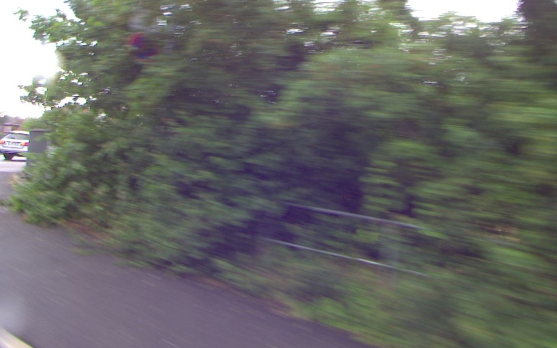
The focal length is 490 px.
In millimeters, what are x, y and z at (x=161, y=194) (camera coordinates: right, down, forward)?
(-1480, 248, 6156)

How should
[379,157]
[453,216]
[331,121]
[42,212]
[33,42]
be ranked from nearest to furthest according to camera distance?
[453,216] < [379,157] < [331,121] < [42,212] < [33,42]

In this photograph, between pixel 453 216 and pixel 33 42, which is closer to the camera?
pixel 453 216

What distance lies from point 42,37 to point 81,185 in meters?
2.44

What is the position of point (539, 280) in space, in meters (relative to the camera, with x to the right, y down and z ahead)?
(2.07, 0.82, 3.92)

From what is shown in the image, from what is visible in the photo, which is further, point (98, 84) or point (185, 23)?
point (98, 84)

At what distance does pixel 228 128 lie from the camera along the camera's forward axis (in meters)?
5.72

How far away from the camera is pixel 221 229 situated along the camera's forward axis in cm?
557

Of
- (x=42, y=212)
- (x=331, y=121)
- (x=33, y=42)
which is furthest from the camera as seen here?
(x=33, y=42)

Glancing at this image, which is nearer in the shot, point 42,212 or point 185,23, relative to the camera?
point 185,23

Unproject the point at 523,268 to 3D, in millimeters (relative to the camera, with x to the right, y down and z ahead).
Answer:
(1875, 695, 3762)

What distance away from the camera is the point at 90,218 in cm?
703

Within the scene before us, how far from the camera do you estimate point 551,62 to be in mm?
4765

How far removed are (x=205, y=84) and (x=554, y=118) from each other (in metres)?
3.60

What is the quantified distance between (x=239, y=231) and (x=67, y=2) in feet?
12.7

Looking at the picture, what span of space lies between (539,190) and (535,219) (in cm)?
42

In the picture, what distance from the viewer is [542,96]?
13.9 feet

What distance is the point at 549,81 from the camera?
445 cm

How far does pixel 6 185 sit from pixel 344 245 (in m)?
7.23

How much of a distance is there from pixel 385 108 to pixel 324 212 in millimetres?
1362

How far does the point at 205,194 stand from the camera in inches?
247

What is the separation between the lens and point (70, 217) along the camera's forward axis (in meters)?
7.38

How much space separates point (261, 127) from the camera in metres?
5.43
